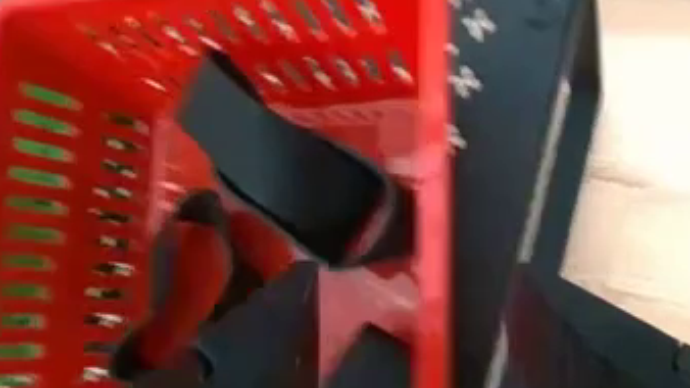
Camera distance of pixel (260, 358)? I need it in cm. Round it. Approximately 7 cm
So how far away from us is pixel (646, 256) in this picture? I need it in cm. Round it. Approximately 29 cm
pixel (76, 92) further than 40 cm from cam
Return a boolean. False
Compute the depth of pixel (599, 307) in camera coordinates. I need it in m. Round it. Approximately 0.08 m
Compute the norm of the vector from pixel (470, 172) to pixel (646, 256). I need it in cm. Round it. Approximately 16 cm
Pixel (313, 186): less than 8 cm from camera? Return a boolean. False
